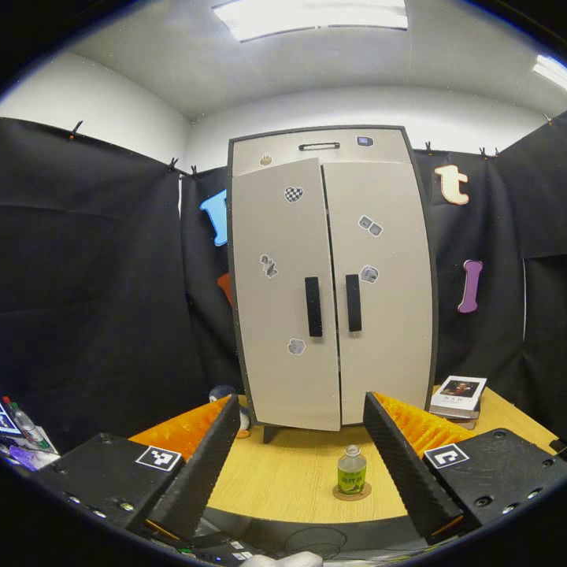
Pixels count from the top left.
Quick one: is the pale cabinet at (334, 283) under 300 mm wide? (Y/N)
N
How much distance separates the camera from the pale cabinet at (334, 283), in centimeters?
Depth: 53.8 cm.
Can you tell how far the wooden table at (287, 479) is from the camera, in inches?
It's 19.4 in away.
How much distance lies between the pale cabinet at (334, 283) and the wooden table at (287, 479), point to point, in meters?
Estimated: 0.607 m.
